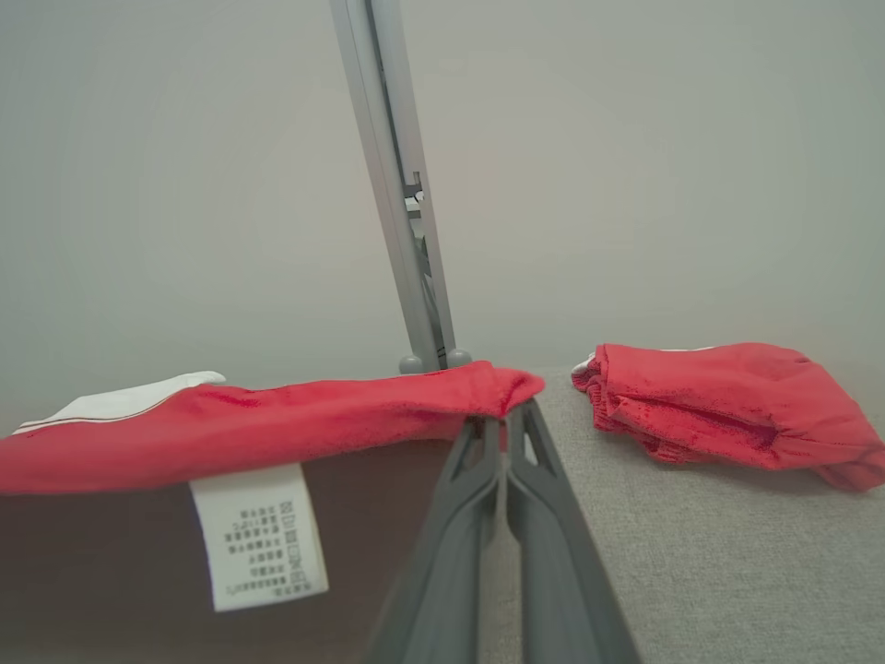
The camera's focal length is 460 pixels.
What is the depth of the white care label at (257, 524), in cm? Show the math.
True size: about 3.0 cm
Opposite edges: (247, 471), (272, 603)
Apparent size = sqrt((272 - 247)^2 + (603 - 471)^2) = 134 px
Distance from the camera = focal length * true size / apparent size = 460 * 3.0 / 134 = 10.3 cm
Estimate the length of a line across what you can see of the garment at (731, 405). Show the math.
True size: about 19.0 cm
Opposite edges: (572, 381), (872, 427)
Apparent size = sqrt((872 - 572)^2 + (427 - 381)^2) = 304 px
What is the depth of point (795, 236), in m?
0.58
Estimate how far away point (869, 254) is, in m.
0.59
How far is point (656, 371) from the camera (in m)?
0.27
